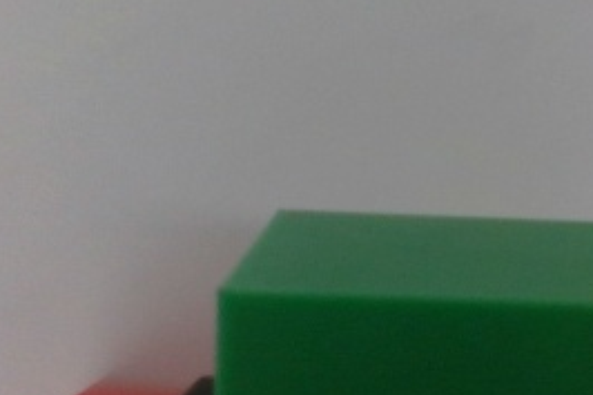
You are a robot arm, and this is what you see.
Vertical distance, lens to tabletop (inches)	10.0
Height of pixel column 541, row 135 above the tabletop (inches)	0.0
